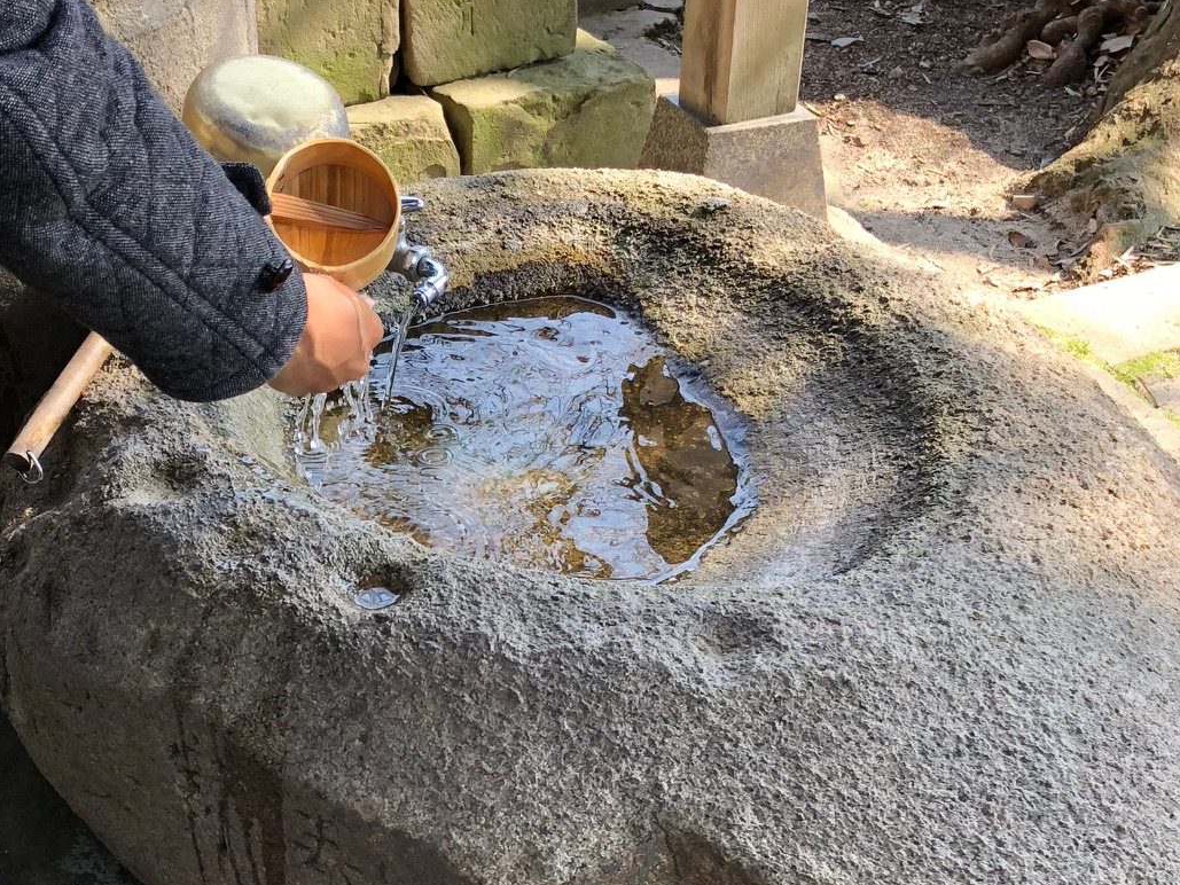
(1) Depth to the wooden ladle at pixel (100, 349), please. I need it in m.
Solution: 1.55 metres
